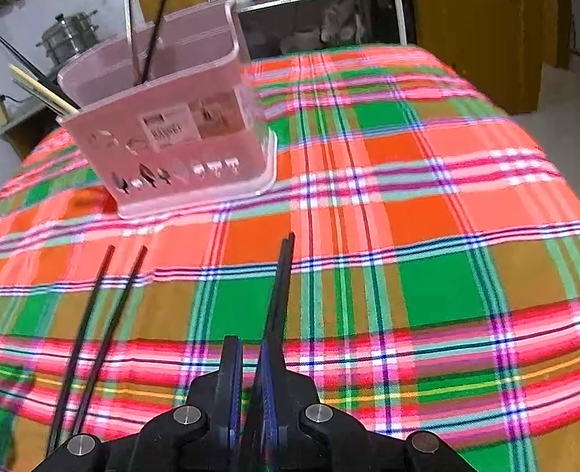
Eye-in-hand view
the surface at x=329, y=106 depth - 0.327 meters
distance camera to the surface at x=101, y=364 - 0.181 meters
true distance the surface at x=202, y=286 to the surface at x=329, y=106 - 0.222 meters
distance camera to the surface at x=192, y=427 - 0.068 meters
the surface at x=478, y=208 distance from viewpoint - 0.203 meters
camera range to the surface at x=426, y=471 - 0.057 meters
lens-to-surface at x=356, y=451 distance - 0.064 meters
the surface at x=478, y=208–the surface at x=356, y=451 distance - 0.190 meters
